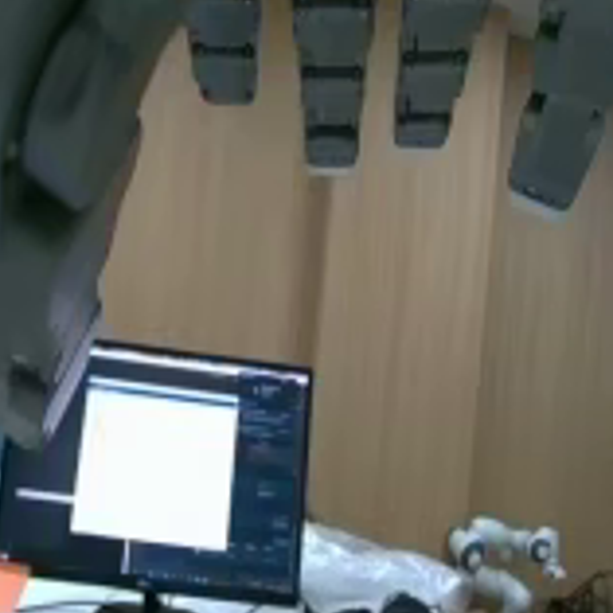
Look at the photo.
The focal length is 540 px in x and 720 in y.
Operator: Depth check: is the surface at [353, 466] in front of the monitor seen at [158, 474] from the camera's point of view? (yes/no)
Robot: no
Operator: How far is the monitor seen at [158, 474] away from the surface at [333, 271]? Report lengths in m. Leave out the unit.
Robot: 1.84
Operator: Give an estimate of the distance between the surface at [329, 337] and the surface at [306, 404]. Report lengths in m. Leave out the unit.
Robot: 1.68
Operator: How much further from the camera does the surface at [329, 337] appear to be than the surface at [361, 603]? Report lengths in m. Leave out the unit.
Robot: 1.62
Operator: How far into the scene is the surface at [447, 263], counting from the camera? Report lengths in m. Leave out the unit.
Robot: 2.83
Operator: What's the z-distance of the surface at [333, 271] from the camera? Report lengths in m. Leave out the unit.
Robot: 2.72
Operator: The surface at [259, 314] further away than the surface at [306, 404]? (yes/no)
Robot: yes
